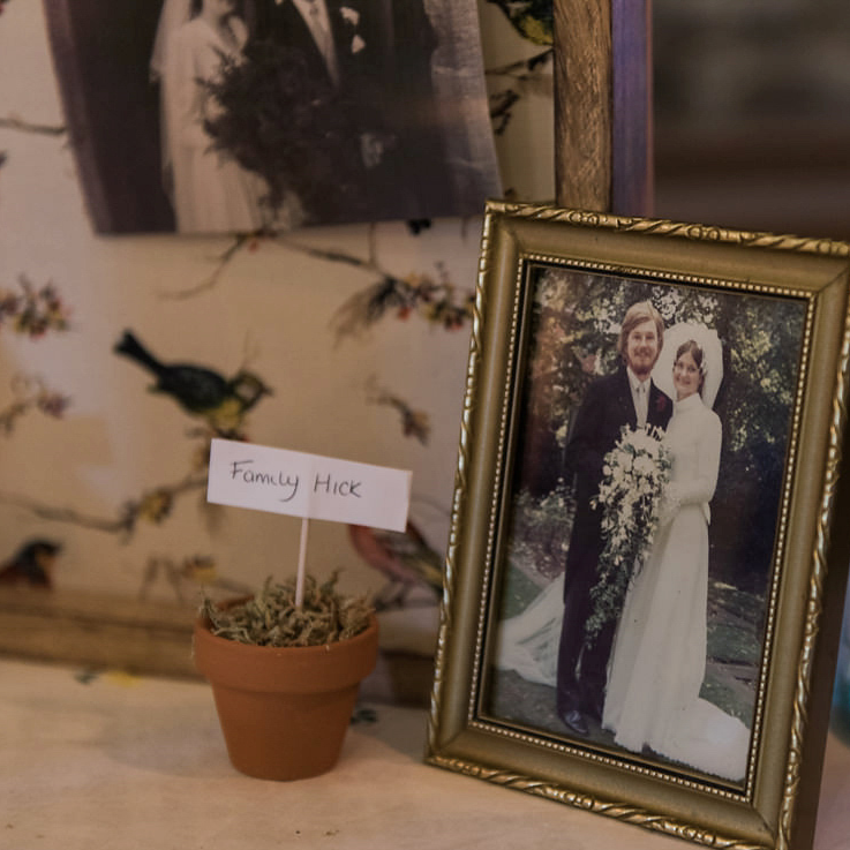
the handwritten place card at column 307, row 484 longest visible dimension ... 67 millimetres
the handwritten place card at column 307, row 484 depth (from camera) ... 631 millimetres
